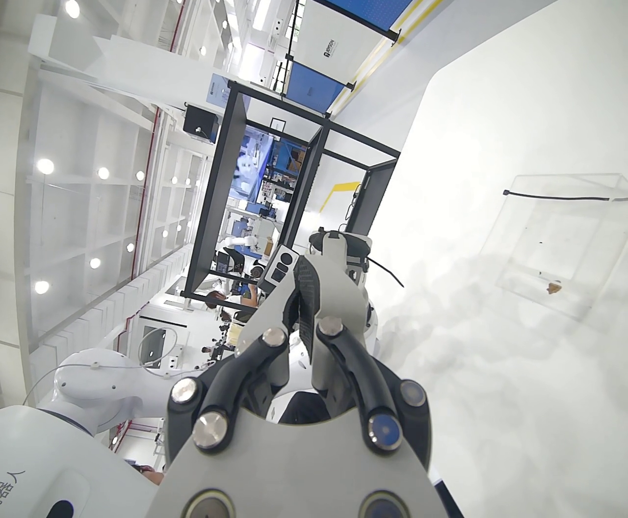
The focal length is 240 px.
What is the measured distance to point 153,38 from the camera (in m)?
3.06

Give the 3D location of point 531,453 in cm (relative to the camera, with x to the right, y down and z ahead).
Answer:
(20.3, 17.9, 18.5)

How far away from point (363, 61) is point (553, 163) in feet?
12.76

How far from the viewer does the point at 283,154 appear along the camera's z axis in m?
3.69

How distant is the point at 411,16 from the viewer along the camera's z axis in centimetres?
218.7

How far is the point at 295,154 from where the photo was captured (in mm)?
3668

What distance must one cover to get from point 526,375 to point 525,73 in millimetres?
380

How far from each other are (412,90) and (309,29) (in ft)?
6.28

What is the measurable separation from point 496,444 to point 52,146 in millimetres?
3669

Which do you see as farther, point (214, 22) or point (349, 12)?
point (214, 22)

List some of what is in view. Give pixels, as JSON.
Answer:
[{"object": "clear box", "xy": [554, 244]}]

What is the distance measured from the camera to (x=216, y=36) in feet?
13.42

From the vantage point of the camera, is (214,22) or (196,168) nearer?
(214,22)

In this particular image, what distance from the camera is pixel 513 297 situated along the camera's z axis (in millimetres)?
243

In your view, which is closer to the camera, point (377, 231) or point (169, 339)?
point (377, 231)

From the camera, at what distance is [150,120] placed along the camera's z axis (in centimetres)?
358.3

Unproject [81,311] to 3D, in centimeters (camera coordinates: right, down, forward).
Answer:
(-309.0, 80.2, 316.4)

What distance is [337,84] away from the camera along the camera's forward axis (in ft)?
11.99
